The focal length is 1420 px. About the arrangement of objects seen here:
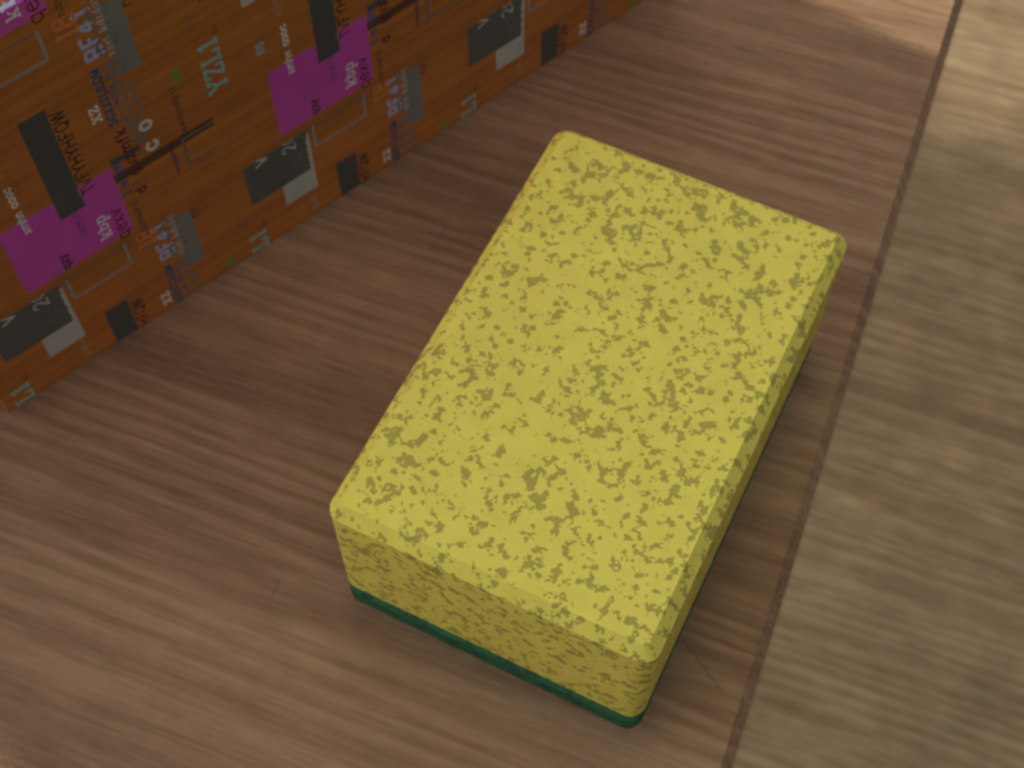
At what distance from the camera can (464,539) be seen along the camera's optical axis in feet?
0.72

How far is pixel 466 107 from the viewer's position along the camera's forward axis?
1.002 feet

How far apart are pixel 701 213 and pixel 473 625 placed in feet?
0.27

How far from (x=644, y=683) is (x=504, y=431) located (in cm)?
4.5

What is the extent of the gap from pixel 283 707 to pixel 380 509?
0.05 meters

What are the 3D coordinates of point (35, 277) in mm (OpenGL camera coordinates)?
(-84, 19, -250)

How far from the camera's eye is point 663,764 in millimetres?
240

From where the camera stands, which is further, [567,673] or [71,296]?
[71,296]

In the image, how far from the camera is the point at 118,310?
273mm

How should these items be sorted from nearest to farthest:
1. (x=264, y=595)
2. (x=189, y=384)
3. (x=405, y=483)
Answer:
(x=405, y=483) → (x=264, y=595) → (x=189, y=384)

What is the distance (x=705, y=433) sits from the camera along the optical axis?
22.8 centimetres

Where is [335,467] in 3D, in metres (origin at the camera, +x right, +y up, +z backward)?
(-0.033, -0.016, -0.267)

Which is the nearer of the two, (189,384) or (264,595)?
(264,595)

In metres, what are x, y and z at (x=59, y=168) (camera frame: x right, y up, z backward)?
(-0.075, 0.036, -0.235)

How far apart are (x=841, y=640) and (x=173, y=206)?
875mm

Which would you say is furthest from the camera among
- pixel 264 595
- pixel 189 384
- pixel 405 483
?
pixel 189 384

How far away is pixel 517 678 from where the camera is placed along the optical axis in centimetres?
24.7

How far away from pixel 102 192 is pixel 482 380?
7.5 centimetres

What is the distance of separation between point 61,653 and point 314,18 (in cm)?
12.1

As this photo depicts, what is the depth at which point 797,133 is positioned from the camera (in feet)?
1.00

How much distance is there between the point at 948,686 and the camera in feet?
3.39

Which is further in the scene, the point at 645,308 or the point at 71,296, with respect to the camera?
the point at 71,296

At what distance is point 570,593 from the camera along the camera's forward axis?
0.704 ft
